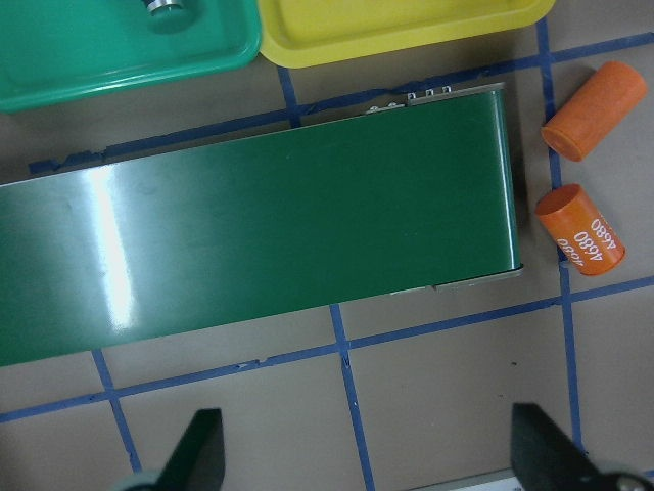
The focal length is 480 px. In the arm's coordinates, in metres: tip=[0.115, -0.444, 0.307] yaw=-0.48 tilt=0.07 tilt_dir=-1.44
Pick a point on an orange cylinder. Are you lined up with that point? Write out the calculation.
Orange cylinder: at (611, 92)
Spot straight below the gripper: (332, 265)
Gap right in the image ≈ 0.244 m
Gap up in the image ≈ 0.140 m
Image right, in the arm's axes = (cos(yaw), sin(yaw)) = (cos(-0.48), sin(-0.48)) = (0.887, -0.462)
Image up, in the arm's axes = (-sin(yaw), cos(yaw)) = (0.462, 0.887)
Move = gap right × image right + gap up × image up = 0.244 × (0.887, -0.462) + 0.140 × (0.462, 0.887) = (0.281, 0.011) m
New position = tip + move = (0.115, -0.444) + (0.281, 0.011) = (0.396, -0.433) m
Distance to move = √(0.281² + 0.011²) = 0.281 m
Lined up (within 0.02 m)? 0.281 ≥ 0.02, so no
